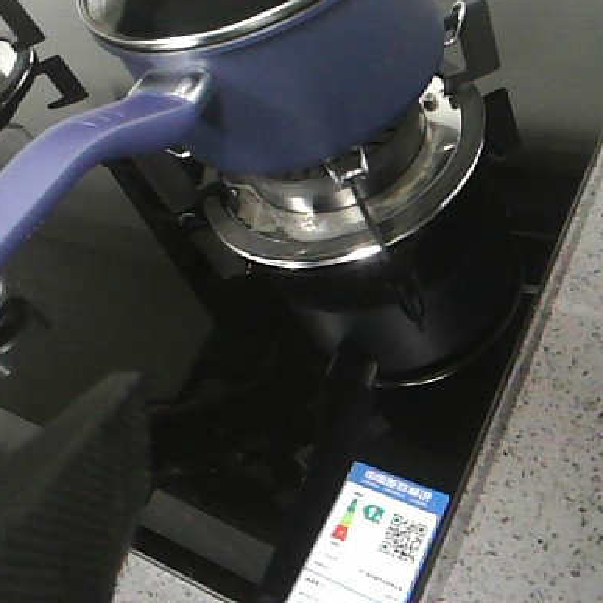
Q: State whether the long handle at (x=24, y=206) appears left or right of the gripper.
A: left
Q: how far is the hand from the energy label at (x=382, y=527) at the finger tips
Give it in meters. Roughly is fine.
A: 0.21
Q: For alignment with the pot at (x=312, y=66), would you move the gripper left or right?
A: left
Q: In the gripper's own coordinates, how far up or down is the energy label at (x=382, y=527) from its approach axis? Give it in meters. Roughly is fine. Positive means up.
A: -0.15
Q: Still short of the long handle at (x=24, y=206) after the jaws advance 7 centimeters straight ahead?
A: Yes
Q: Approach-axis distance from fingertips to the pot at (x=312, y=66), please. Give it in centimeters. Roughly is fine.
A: 23
